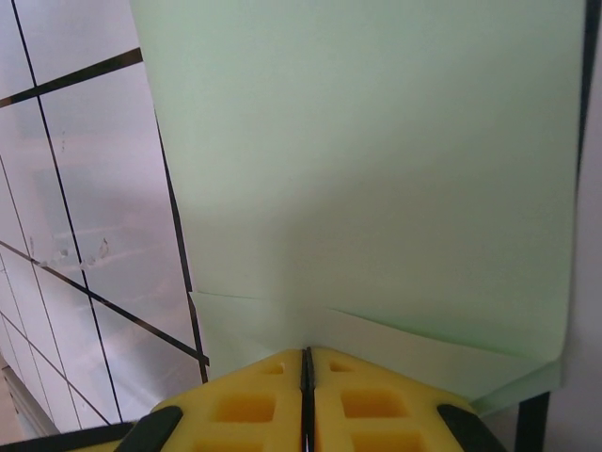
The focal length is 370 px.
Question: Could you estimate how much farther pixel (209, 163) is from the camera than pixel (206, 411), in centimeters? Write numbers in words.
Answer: Four centimetres

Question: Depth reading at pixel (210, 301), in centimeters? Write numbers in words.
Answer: Twelve centimetres

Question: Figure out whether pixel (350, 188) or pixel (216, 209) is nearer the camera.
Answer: Pixel (350, 188)

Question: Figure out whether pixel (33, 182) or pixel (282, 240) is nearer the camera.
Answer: Pixel (282, 240)

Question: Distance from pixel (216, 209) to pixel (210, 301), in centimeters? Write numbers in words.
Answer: Three centimetres

